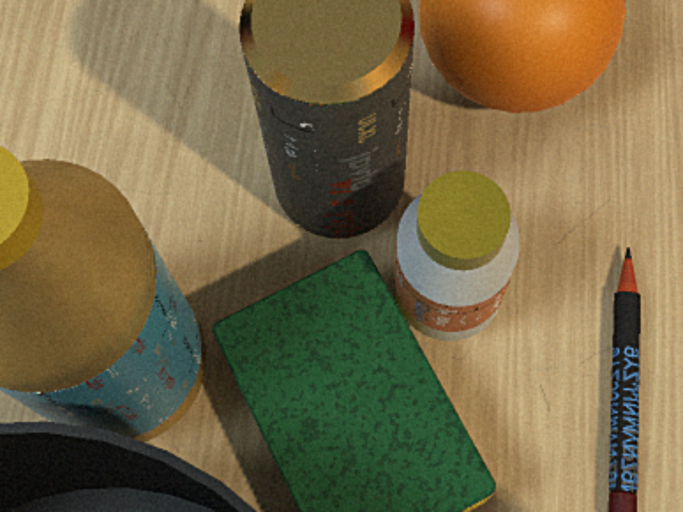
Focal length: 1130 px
1. Let me check the distance from the pen at column 625, row 398 to the can at column 332, row 87.
a) 7 inches
b) 11 inches
c) 18 inches
a)
2. Is the can at column 332, row 87 more distant from the camera than 30 inches?
a) Yes
b) No
b)
3. How much distance separates the camera from the pen at column 625, row 398?
a) 17 inches
b) 9 inches
a)
4. How far is the surface at column 366, row 387 from where the picture was taken?
a) 16 inches
b) 24 inches
a)
5. Estimate how far from the lens the surface at column 371, row 359 is.
a) 9 inches
b) 5 inches
c) 28 inches
d) 16 inches
d)
6. Depth reading at the surface at column 452, row 193?
a) 4 inches
b) 9 inches
c) 14 inches
d) 6 inches
c)
7. Is the surface at column 634, row 7 nearer to the point the photo was taken from than the surface at column 376, row 421?
a) Yes
b) No
b)
8. How far are the surface at column 376, row 421 and the surface at column 535, row 255 from each other?
a) 2 inches
b) 4 inches
b)
